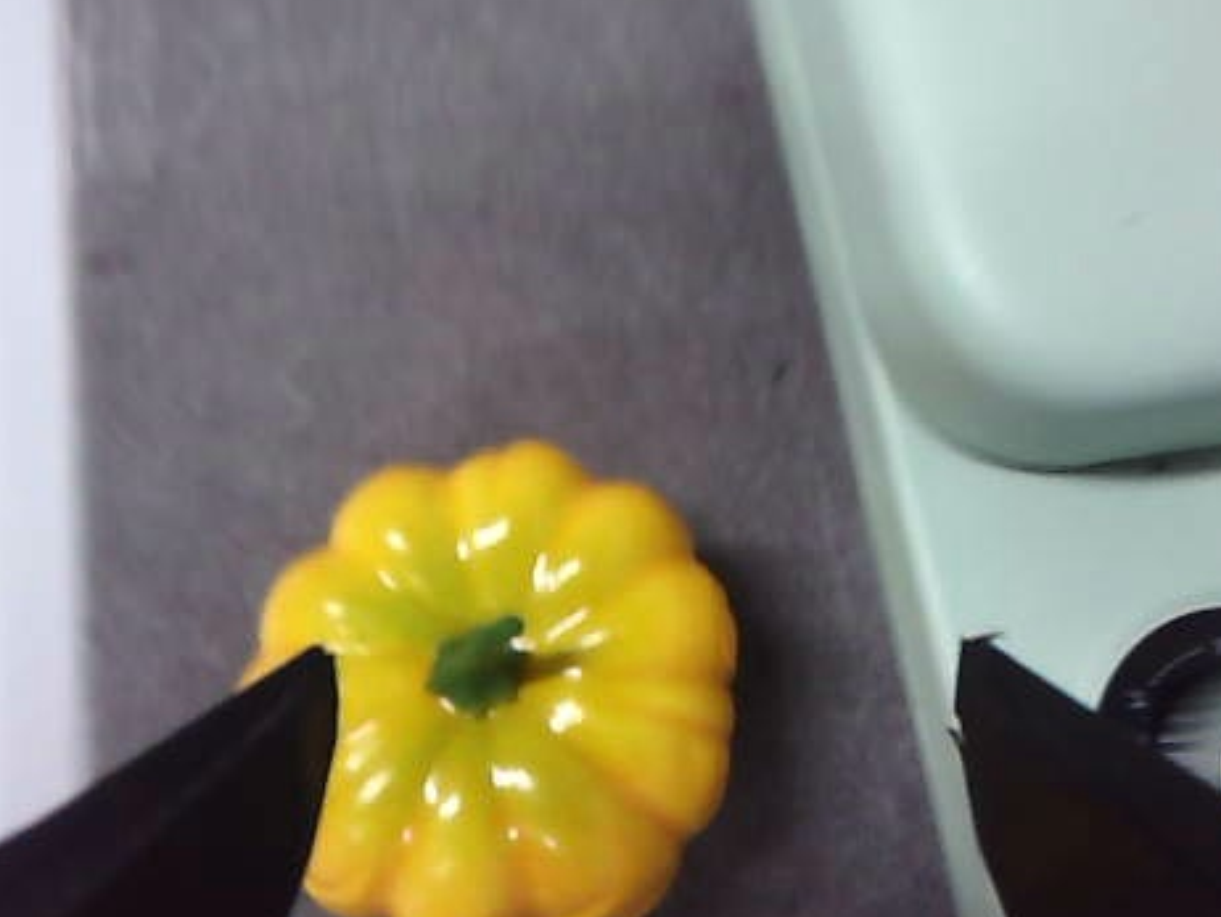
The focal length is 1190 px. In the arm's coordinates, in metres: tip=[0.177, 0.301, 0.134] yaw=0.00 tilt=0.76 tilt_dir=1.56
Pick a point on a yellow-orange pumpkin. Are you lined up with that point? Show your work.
Yellow-orange pumpkin: at (506, 693)
Where the gripper would land if it went straight down: (642, 744)
Gap right in the picture ~ -0.021 m
Gap up in the picture ~ 0.007 m
Picture right, in the arm's axes = (cos(yaw), sin(yaw)) = (cos(0.00), sin(0.00)) = (1.000, 0.000)
Picture up, in the arm's axes = (-sin(yaw), cos(yaw)) = (0.000, 1.000)
Move = gap right * picture right + gap up * picture up = -0.021 * (1.000, 0.000) + 0.007 * (0.000, 1.000) = (-0.021, 0.007) m
New position = tip + move = (0.177, 0.301) + (-0.021, 0.007) = (0.156, 0.308) m
Length of the move = sqrt((-0.021)**2 + 0.007**2) = 0.022 m
Lined up (within 0.02 m)? 0.022 >= 0.02, so no
